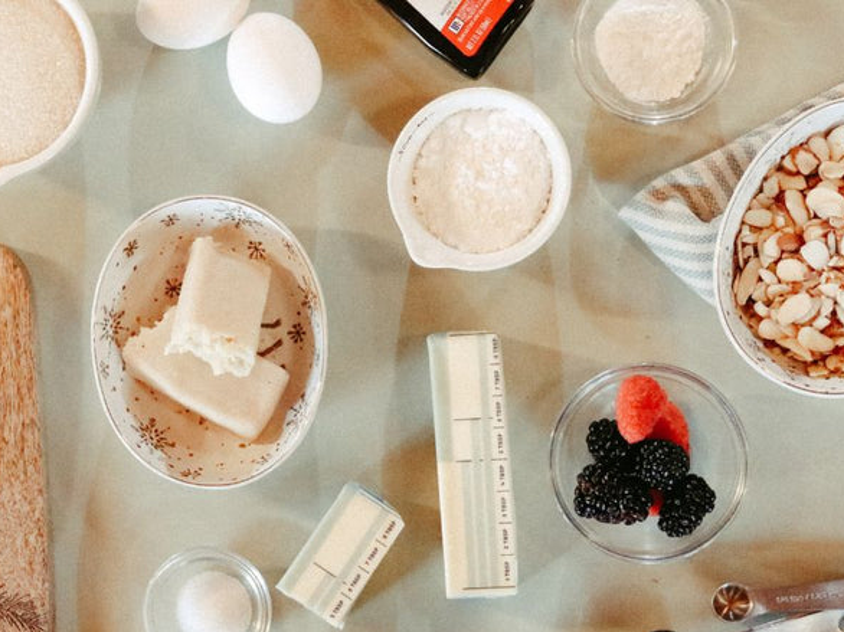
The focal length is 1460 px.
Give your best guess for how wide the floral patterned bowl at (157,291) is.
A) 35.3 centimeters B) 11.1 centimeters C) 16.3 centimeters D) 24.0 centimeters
B
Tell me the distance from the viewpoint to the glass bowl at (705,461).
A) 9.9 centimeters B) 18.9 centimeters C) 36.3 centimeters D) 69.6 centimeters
D
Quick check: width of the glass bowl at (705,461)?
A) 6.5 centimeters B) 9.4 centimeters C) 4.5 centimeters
B
